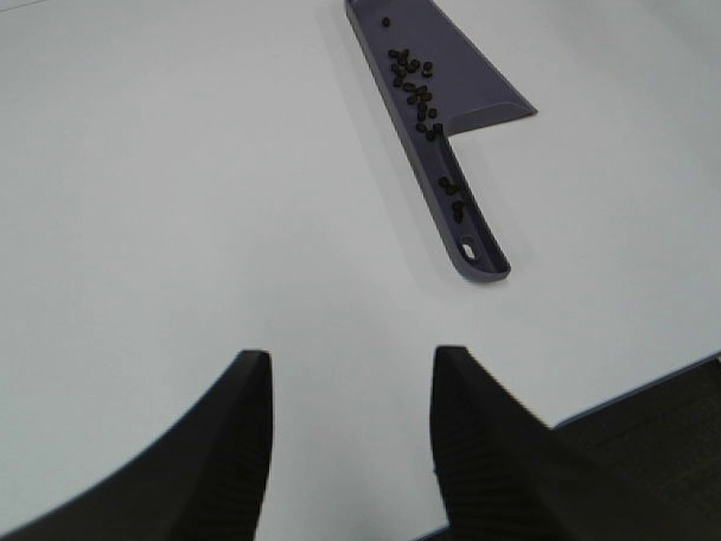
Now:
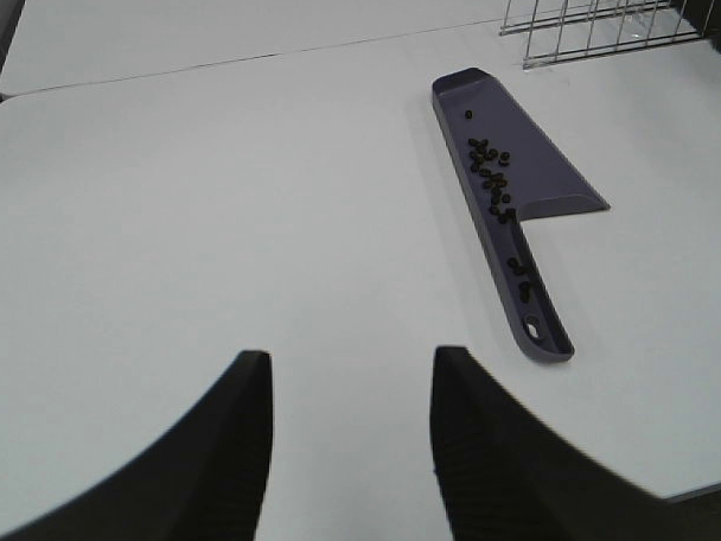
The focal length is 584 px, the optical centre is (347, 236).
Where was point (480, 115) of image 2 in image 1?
[399, 22]
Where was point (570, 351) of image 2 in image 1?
[507, 269]
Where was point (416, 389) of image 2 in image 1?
[356, 326]
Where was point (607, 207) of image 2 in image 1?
[534, 111]
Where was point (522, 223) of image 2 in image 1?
[450, 139]
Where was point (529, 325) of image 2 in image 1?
[465, 246]
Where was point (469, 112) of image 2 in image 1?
[386, 19]
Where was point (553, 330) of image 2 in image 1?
[488, 249]
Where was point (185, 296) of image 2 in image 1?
[96, 255]
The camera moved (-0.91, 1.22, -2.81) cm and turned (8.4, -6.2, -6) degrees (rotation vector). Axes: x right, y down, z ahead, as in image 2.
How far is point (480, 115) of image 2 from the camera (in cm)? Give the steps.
In image 1: (399, 22)
Lens distortion: small
With the camera's turn undone = (399, 22) rotated by (-8.4, 6.2, 6) degrees = (477, 122)
Disparity in y = 122 − 115 = 7 px, too small to triangulate
Estimated depth ≈ 59.1 cm
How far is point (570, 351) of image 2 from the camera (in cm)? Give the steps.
In image 1: (507, 269)
Lens distortion: small
With the camera's turn undone = (507, 269) rotated by (-8.4, 6.2, 6) degrees = (572, 380)
Disparity in y = 380 − 351 = 29 px
Pixels from centre = 380 − 236 = 144 px
Depth = (focal length × move down − pixels from centre × move ahead) ÷ disparity = (584 × 1.22 − 144 × (-2.81)) ÷ 29 = (712.48 − (-404.64)) ÷ 29 = 1117.12 ÷ 29 = 38.5 cm
